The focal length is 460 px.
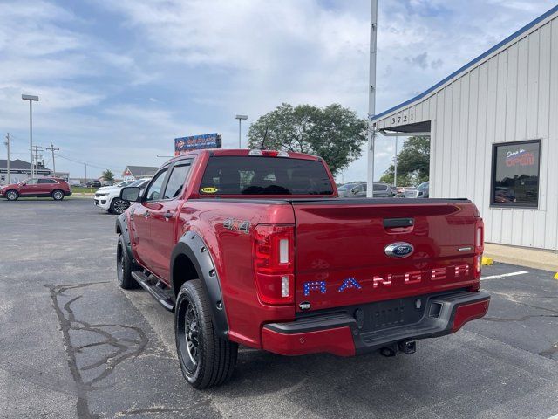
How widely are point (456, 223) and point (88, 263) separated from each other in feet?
23.8

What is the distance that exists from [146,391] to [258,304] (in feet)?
4.43

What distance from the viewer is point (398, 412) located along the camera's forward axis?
3.13 metres

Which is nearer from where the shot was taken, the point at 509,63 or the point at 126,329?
the point at 126,329

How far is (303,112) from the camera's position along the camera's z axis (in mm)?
47406

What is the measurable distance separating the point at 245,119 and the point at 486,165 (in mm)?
28588

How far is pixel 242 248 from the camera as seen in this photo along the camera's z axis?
2859 millimetres

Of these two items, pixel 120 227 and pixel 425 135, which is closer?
pixel 120 227

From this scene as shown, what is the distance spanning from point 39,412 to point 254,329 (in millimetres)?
1618

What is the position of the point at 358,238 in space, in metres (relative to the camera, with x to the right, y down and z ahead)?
(0.51, 0.19, 2.91)

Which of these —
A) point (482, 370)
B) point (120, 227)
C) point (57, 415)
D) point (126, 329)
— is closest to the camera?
point (57, 415)

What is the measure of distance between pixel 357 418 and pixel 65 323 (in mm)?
3485

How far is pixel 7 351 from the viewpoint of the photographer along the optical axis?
4.20m

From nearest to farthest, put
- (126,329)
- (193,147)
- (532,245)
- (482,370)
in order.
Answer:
(482,370) < (126,329) < (532,245) < (193,147)

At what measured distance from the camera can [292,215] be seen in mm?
2691

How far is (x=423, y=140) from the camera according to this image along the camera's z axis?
65.1m

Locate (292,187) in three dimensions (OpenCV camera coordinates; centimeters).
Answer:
(14, -24, 483)

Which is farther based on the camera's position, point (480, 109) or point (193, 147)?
point (193, 147)

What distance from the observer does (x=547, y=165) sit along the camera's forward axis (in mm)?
9227

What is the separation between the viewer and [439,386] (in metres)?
3.54

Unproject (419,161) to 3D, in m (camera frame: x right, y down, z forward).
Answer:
(20.29, -6.97, 65.75)

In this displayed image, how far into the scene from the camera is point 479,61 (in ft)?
34.5

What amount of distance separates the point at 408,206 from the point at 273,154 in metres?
2.00
